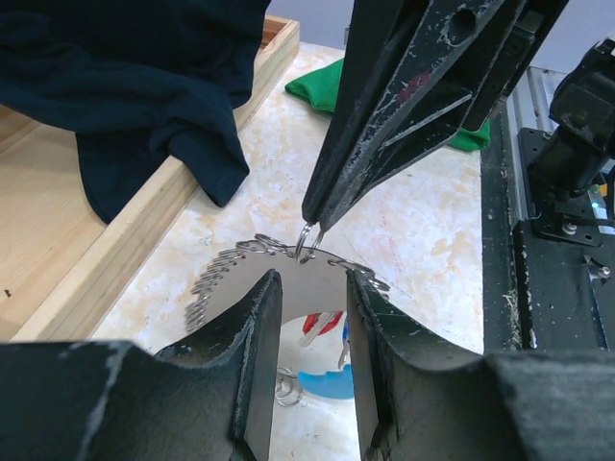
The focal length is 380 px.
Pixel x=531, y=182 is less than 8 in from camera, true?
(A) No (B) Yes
(A)
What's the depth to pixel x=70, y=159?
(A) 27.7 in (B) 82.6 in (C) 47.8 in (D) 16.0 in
(D)
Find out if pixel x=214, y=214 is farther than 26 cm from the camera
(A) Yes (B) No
(A)
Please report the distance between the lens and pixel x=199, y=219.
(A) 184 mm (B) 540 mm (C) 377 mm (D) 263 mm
(C)
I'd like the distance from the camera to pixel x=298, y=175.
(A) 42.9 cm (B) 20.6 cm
(A)
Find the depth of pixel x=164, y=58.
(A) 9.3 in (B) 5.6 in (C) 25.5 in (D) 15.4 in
(D)
